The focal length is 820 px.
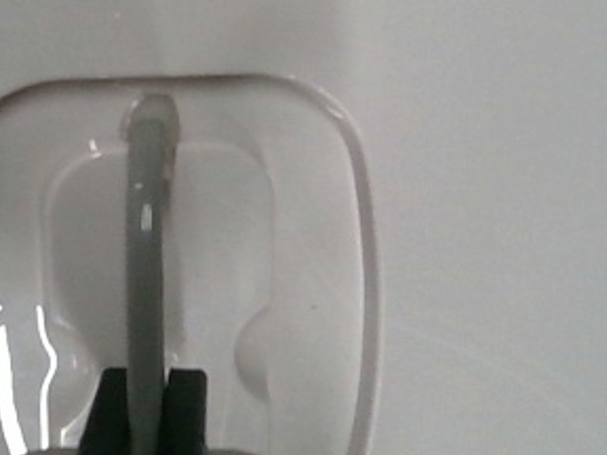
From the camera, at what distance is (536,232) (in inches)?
7.31

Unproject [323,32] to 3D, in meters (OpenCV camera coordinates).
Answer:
(0.004, -0.041, 0.168)

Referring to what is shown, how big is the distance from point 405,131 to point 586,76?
0.133ft

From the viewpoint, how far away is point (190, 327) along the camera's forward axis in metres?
0.17

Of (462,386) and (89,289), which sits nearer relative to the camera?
(89,289)

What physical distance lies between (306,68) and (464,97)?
3.5 centimetres

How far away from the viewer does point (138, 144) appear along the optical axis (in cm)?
15.9

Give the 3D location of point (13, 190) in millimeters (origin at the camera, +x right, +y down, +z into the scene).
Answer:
(-60, -7, 163)

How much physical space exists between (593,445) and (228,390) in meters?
0.09

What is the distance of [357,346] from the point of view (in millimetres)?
184

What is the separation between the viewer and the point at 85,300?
167 millimetres

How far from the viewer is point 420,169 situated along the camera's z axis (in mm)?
179

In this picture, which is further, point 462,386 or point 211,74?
point 462,386

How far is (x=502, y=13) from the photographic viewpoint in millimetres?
173

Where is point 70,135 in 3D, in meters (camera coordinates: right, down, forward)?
(-0.048, -0.019, 0.163)

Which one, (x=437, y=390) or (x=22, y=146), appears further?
(x=437, y=390)

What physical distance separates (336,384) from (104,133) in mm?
75

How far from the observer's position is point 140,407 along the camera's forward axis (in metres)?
0.15

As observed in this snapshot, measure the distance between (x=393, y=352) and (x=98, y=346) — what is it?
0.06 meters

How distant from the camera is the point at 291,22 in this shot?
166 millimetres

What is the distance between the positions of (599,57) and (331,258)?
7.1 centimetres
